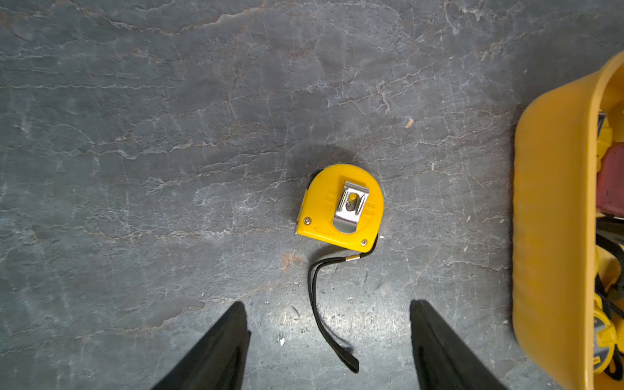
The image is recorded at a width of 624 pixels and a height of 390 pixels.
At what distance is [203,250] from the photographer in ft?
0.590

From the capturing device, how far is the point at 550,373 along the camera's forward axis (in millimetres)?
169

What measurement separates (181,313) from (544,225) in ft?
0.899

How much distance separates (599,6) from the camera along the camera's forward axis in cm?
20.1

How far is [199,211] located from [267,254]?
0.057 metres

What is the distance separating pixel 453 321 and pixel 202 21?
0.980 feet

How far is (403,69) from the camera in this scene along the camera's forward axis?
0.186 meters

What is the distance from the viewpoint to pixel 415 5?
18.4 centimetres

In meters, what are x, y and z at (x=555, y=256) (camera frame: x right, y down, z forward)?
(0.171, 0.041, 0.159)

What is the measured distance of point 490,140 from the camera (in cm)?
19.8

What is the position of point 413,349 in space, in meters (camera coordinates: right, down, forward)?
(0.040, 0.056, 0.093)

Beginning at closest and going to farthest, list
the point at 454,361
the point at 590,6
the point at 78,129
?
1. the point at 454,361
2. the point at 78,129
3. the point at 590,6

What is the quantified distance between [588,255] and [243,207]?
227mm

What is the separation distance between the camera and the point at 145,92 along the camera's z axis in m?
0.169

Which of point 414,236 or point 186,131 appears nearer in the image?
point 186,131

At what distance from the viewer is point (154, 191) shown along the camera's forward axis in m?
0.174

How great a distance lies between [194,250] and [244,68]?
13.0cm

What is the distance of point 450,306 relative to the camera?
20.3cm

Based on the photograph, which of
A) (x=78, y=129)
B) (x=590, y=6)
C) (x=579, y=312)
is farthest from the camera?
(x=590, y=6)

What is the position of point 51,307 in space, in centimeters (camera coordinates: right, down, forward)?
(-17.3, 7.0, 17.3)

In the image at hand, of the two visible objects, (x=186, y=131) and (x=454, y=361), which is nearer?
(x=454, y=361)
